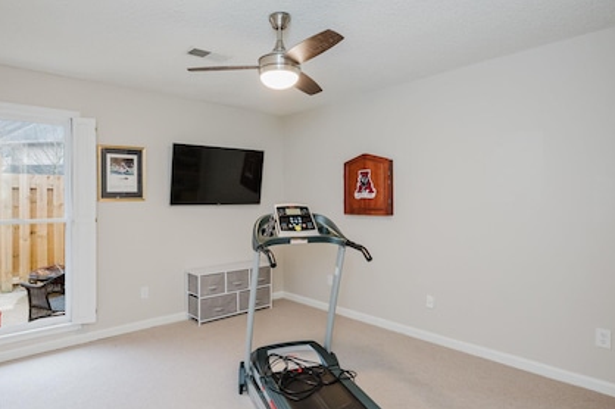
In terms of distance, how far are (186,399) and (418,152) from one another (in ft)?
9.97

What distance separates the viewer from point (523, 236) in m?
3.39

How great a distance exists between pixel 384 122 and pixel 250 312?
8.29 feet

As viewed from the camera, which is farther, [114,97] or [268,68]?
[114,97]

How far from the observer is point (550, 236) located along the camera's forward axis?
10.7ft

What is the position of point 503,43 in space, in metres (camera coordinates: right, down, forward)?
(1.49, -1.24, 3.18)

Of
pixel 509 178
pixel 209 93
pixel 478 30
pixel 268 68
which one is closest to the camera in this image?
pixel 268 68

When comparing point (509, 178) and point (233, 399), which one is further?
point (509, 178)

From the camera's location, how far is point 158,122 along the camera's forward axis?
432cm

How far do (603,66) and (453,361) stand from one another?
254 cm

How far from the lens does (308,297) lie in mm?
5259

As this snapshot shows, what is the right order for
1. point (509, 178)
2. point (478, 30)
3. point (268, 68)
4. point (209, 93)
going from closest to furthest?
1. point (268, 68)
2. point (478, 30)
3. point (509, 178)
4. point (209, 93)

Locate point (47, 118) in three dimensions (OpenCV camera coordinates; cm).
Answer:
(-247, -81, 358)

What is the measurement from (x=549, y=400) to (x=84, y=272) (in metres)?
3.99

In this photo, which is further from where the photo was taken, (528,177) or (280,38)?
(528,177)

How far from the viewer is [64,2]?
230 cm

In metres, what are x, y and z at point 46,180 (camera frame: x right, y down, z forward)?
(-2.74, -0.25, 3.95)

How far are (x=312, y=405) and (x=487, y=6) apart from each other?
2726 mm

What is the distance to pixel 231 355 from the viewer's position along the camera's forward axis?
353 centimetres

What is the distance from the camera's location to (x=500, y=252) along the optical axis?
11.5 feet

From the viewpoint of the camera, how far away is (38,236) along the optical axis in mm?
4447

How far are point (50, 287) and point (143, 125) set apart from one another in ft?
6.44

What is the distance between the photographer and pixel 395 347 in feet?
12.5
